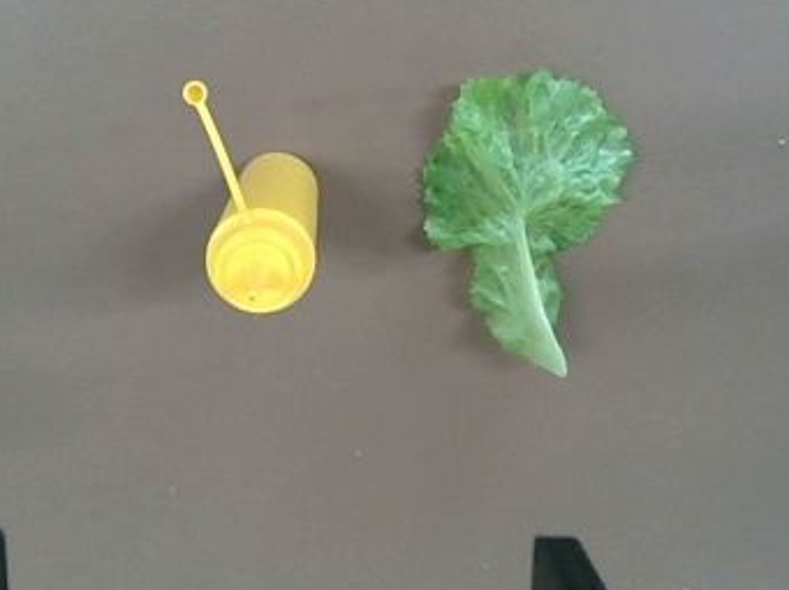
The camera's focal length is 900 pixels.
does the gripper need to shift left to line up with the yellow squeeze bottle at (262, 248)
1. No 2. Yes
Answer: 2. Yes
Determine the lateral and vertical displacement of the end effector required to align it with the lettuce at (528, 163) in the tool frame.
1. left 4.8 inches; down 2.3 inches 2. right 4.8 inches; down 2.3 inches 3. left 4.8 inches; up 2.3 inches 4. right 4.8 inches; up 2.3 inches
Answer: 4. right 4.8 inches; up 2.3 inches
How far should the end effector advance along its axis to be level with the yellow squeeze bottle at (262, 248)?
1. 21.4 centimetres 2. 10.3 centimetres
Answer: 1. 21.4 centimetres
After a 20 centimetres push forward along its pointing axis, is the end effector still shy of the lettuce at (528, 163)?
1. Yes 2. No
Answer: 1. Yes
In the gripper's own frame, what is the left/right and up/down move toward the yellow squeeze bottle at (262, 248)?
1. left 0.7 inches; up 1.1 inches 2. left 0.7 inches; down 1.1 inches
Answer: 1. left 0.7 inches; up 1.1 inches
